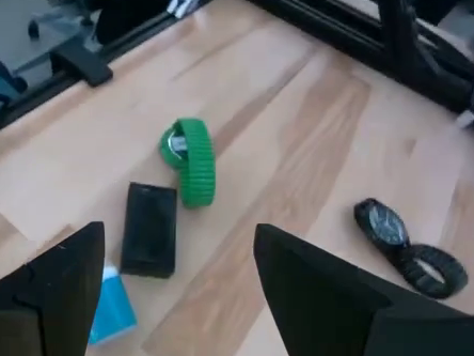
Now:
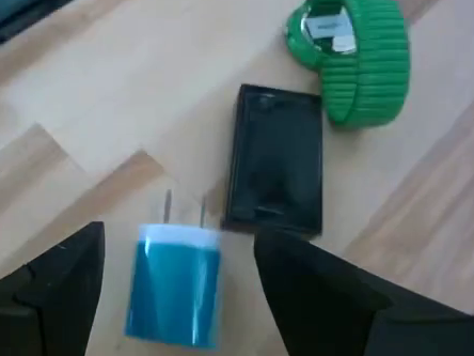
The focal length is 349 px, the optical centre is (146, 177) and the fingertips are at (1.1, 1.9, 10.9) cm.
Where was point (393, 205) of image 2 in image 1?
[218, 253]
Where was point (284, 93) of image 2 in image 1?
[155, 188]
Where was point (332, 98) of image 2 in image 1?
[183, 190]
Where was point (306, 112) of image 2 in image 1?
[168, 199]
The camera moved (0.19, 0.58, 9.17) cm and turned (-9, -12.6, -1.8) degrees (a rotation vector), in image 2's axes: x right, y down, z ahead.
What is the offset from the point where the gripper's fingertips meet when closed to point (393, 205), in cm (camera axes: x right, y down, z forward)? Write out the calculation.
Match in image 1: (218, 253)
Lens distortion: small
With the camera's turn undone = (218, 253) rotated by (9, 12.6, 1.8) degrees = (299, 204)
Disparity in x = 299 - 393 = -94 px
Pixels from centre = 299 - 146 = 153 px
Depth = (focal length × move right - pixels from centre × move ahead) / disparity = (349 × 0.19 - 153 × 9.17) / (-94) = (66.31 - 1403.01) / (-94) = -1336.7 / (-94) = 14.2 cm
Right of the camera = (x - centre x) × depth / focal length = (393 - 146) × 14.2 / 349 = 10.0 cm
Down from the camera = (y - centre y) × depth / focal length = (205 - 177) × 14.2 / 349 = 1.1 cm
From the fingertips = (right, down, depth) - fingertips = (10.0, 1.1, 14.2) - (1.1, 1.9, 10.9) = (8.9, -0.8, 3.3) cm
Between the fingers? no
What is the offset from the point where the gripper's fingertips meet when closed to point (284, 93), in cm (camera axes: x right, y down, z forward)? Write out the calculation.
Match in image 1: (155, 188)
Lens distortion: small
With the camera's turn undone = (155, 188) rotated by (9, 12.6, 1.8) degrees = (235, 134)
Disparity in x = 235 - 284 = -49 px
Pixels from centre = 235 - 146 = 89 px
Depth = (focal length × move right - pixels from centre × move ahead) / disparity = (349 × 0.19 - 89 × 9.17) / (-49) = (66.31 - 816.13) / (-49) = -749.82 / (-49) = 15.3 cm
Right of the camera = (x - centre x) × depth / focal length = (284 - 146) × 15.3 / 349 = 6.0 cm
Down from the camera = (y - centre y) × depth / focal length = (93 - 177) × 15.3 / 349 = -3.7 cm
From the fingertips = (right, down, depth) - fingertips = (6.0, -3.7, 15.3) - (1.1, 1.9, 10.9) = (4.9, -5.6, 4.4) cm
Between the fingers? no
